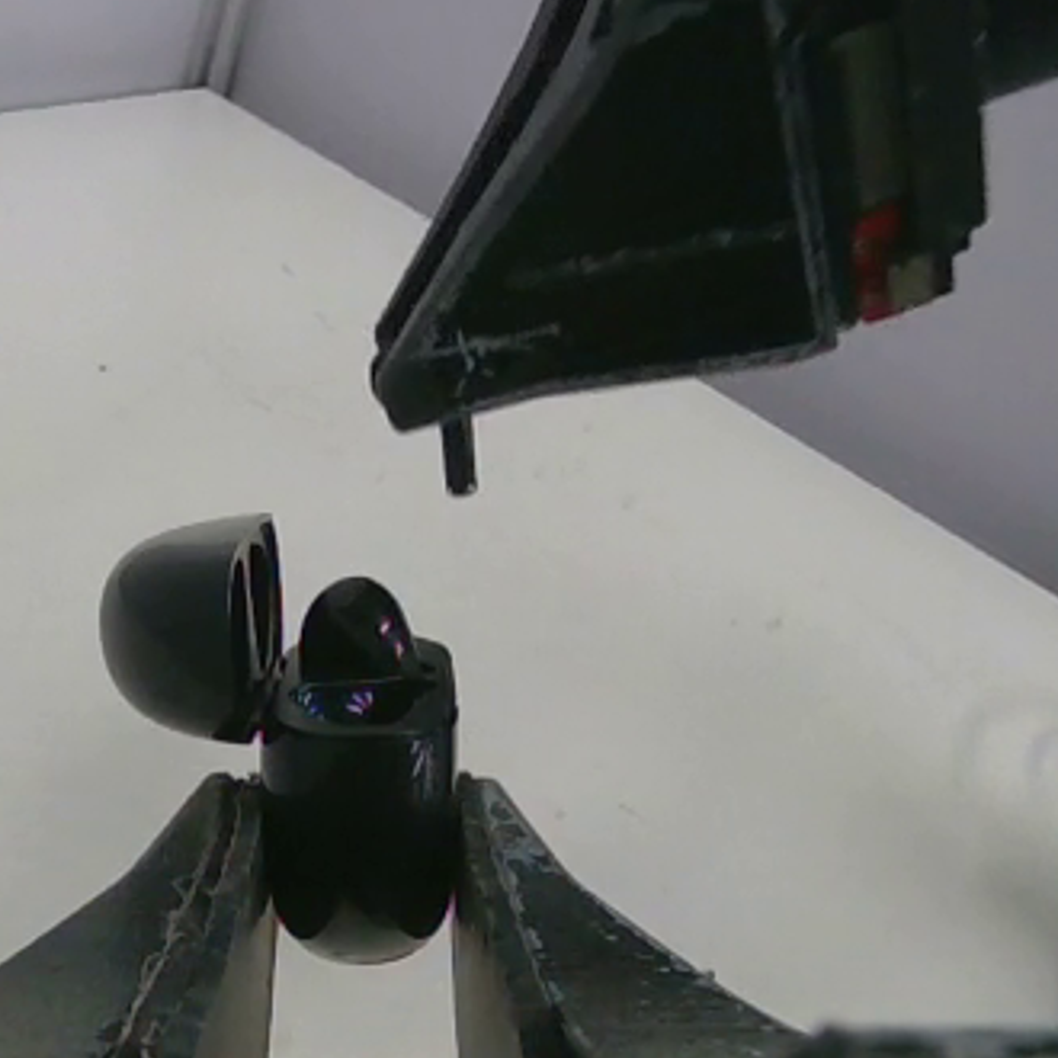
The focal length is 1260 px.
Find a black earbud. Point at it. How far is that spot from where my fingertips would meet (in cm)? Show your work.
Where the fingertips would meet: at (364, 806), depth ~ 14.9 cm
Black earbud: at (351, 713), depth ~ 12.5 cm
Ahead = object depth - fingertip depth = 12.5 - 14.9 = -2.4 cm
Right of the fingertips ~ -0.1 cm
Down from the fingertips ~ -1.2 cm
Distance = sqrt(ahead**2 + right**2 + down**2) = sqrt((-2.4)**2 + (-0.1)**2 + (-1.2)**2) = 2.7 cm
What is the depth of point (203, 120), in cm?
83.1
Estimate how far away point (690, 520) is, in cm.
63.5
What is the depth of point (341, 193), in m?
0.810
